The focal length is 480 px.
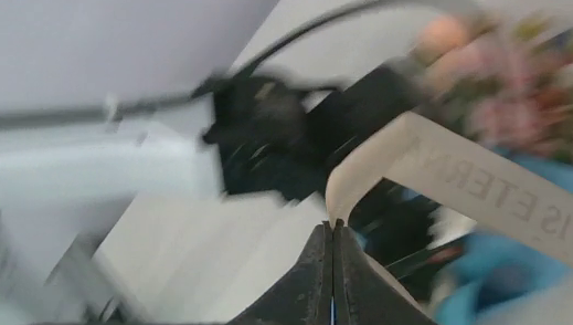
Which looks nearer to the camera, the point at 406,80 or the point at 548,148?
the point at 406,80

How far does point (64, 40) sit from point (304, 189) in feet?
1.861

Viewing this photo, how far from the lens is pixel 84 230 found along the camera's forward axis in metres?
0.872

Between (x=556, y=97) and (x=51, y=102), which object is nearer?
(x=556, y=97)

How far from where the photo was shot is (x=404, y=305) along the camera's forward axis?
8.3 cm

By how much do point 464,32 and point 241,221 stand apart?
1.218 feet

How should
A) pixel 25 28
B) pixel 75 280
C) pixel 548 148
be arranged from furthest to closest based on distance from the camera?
pixel 75 280 > pixel 25 28 > pixel 548 148

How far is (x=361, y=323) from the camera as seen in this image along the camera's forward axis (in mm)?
75

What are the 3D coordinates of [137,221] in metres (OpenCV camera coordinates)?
(-0.234, 0.095, 0.783)

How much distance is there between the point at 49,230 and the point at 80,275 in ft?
0.332

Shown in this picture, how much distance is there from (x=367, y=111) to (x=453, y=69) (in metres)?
0.227

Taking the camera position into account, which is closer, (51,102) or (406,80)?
(406,80)

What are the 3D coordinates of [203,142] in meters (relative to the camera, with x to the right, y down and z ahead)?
(-0.049, -0.012, 0.295)

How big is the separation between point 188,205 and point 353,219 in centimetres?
40.8

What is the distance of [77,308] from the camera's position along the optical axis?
75.9 centimetres

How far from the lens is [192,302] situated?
2.090ft

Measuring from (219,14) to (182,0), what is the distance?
0.239 ft

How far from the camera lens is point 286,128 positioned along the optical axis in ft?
0.996

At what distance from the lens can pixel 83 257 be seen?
81.9cm

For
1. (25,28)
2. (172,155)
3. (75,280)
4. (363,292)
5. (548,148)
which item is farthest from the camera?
(75,280)

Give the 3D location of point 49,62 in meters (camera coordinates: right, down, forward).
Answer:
(-0.344, -0.145, 0.740)

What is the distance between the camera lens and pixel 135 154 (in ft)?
0.962

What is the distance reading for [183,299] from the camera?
0.649 m
